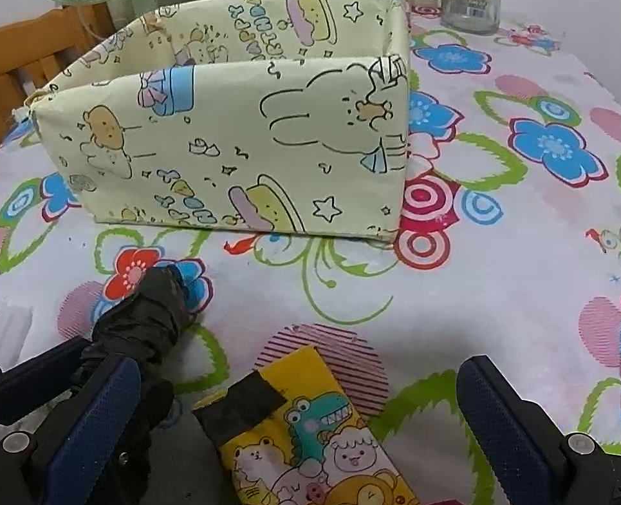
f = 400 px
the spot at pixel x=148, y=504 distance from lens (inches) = 4.9
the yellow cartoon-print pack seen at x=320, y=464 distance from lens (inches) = 4.4
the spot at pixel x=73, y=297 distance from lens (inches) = 7.9
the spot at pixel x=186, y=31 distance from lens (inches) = 10.5
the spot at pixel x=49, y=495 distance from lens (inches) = 2.2
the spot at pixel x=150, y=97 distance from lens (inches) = 6.0
